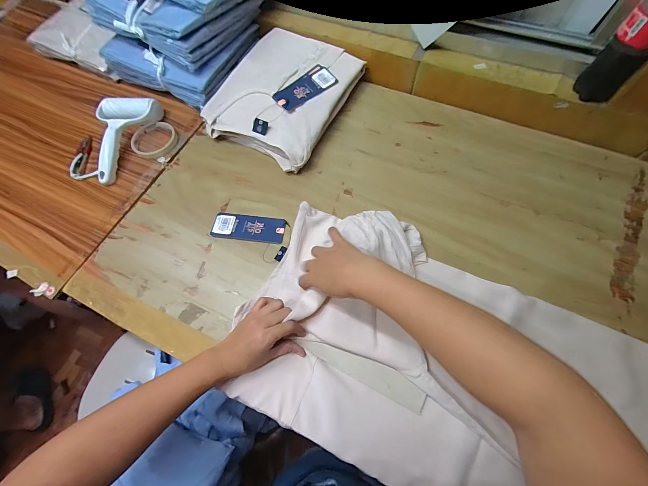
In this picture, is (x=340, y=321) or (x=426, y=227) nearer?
(x=340, y=321)

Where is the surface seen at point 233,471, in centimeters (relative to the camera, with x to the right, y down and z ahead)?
(-14.4, 36.5, 46.1)

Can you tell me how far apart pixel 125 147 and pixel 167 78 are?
160 mm

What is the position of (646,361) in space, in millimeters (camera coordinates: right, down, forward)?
(406, 149, 363)

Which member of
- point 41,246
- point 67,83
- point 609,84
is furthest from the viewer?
point 67,83

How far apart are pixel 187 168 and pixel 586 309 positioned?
26.56 inches

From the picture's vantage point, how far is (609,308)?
1.308 ft

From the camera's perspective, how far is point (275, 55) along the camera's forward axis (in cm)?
55.4

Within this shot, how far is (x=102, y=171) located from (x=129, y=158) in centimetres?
6.0

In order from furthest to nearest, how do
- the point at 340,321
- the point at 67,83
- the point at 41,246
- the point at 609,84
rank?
the point at 67,83, the point at 41,246, the point at 609,84, the point at 340,321

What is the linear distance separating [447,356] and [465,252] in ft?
0.801

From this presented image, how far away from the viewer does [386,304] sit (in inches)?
10.88

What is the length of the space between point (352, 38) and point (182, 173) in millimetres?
419

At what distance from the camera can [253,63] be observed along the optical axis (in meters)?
0.548

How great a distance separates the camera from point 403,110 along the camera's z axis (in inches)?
22.20

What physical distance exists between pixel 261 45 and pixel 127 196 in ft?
1.271

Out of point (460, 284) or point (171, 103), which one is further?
point (171, 103)

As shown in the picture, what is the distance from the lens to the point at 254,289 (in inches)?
16.93

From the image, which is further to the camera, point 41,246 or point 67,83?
point 67,83

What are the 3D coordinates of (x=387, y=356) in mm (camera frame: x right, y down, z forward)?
(83, 148, 376)

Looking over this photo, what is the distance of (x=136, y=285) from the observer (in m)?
0.444

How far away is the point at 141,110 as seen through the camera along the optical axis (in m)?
0.553

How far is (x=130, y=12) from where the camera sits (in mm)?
517
